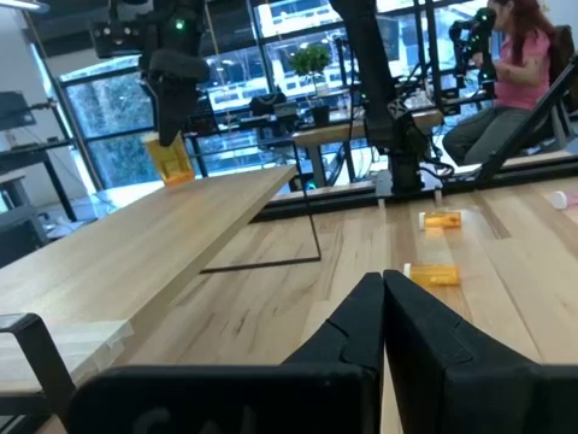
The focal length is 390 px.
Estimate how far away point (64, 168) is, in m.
4.072
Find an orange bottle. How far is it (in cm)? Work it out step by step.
Location: (169, 156)
Opposite edges: (153, 163), (185, 151)
Span in pixels = sqrt((185 - 153)**2 + (163 - 151)**2) = 34 px
Real span ~ 4.2 cm
Depth = focal length * real span / span in pixels = 390 * 4.2 / 34 = 48.2 cm
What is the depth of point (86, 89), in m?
4.246
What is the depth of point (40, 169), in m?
3.844
